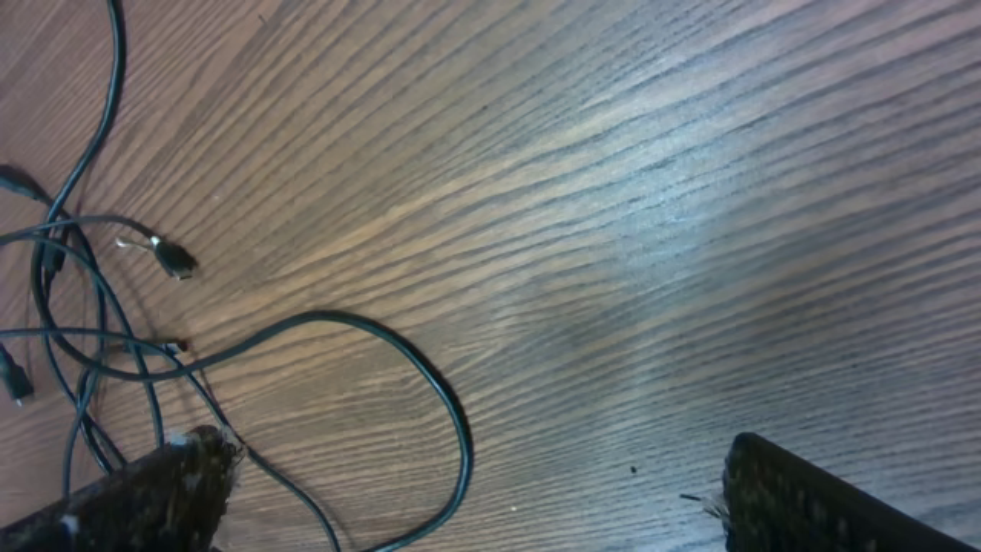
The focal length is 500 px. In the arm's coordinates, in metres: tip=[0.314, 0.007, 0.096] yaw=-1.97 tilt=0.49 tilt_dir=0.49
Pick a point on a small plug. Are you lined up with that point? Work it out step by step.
Small plug: pixel (175, 259)
Spot straight below the gripper: (594, 331)
Gap right in the picture ≈ -0.239 m
Gap up in the picture ≈ 0.019 m
Picture right, in the arm's axes = (cos(yaw), sin(yaw)) = (cos(-1.97), sin(-1.97)) = (-0.389, -0.921)
Picture up, in the arm's axes = (-sin(yaw), cos(yaw)) = (0.921, -0.389)
Move = gap right * picture right + gap up * picture up = -0.239 * (-0.389, -0.921) + 0.019 * (0.921, -0.389) = (0.110, 0.213) m
Goal = tip + move = (0.314, 0.007) + (0.110, 0.213) = (0.424, 0.220) m
Distance to move = sqrt(0.110^2 + 0.213^2) = 0.240 m
Lined up (within 0.02 m)? 0.240 >= 0.02, so no
